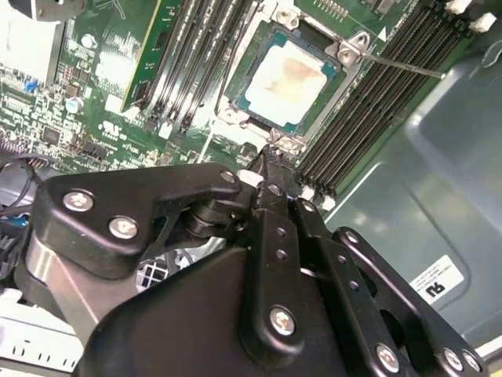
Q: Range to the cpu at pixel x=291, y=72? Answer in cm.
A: The camera is 19.6 cm from the cpu at pixel x=291, y=72.
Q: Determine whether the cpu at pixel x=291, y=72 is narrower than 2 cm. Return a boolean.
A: false
